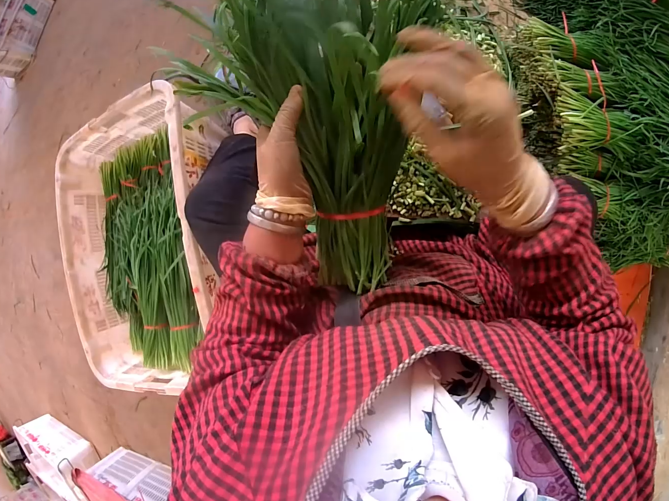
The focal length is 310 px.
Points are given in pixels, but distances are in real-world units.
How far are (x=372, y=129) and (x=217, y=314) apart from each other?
265 mm

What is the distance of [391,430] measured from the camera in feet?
0.63

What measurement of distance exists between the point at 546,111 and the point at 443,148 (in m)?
0.57

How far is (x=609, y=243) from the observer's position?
2.018 ft

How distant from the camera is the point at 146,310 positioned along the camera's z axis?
0.65 meters

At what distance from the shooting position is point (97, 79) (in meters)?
0.97

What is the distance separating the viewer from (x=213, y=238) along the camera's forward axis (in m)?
0.48

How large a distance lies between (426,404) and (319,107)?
0.910 feet

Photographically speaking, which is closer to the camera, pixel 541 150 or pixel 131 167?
pixel 541 150

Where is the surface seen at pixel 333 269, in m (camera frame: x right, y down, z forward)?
(-0.002, 0.024, 0.392)

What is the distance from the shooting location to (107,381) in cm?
60.0

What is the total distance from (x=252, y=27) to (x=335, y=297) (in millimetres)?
326

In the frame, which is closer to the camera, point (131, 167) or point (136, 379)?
point (136, 379)

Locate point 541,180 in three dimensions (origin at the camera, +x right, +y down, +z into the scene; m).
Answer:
(0.166, -0.056, 0.203)

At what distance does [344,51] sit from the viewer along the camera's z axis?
0.26 m

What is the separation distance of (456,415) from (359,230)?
0.23 meters

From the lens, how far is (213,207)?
0.47 m

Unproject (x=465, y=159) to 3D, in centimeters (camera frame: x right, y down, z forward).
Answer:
(9.0, -6.2, 19.2)

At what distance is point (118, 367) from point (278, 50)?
87.9 cm

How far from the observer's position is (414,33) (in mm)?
183
